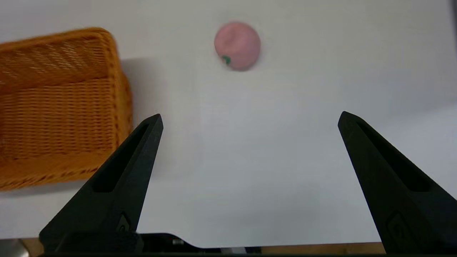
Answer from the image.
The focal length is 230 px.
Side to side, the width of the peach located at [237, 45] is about 7.3 centimetres.
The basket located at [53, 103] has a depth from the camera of 38.2 centimetres.
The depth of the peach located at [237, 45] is 32.8 centimetres.
